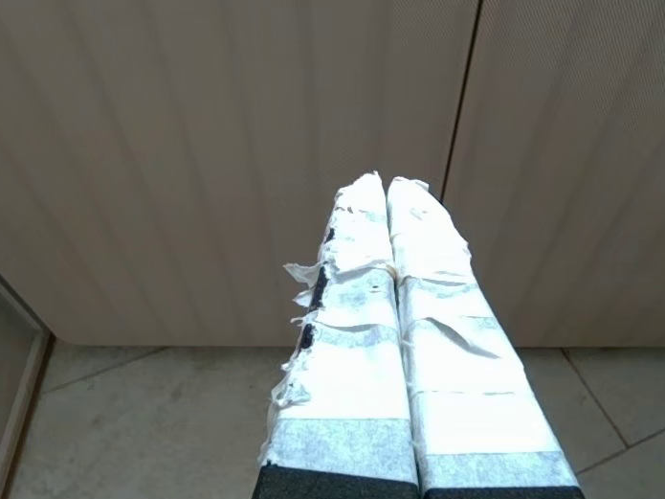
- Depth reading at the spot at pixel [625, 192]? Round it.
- 49 cm
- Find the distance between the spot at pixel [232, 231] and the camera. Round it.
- 54 cm
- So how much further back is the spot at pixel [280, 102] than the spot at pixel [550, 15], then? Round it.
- 6 cm
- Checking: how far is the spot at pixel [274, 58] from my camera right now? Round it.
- 38 cm
